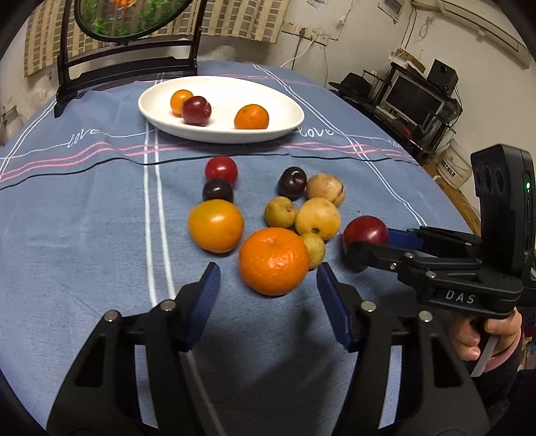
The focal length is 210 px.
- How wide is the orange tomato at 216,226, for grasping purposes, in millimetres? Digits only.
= 39
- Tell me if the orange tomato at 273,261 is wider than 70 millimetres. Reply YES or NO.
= NO.
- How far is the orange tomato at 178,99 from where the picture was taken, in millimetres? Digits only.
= 232
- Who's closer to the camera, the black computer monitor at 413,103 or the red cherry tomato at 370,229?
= red cherry tomato
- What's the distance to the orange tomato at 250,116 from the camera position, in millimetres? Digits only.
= 222
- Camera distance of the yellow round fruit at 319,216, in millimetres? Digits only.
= 159
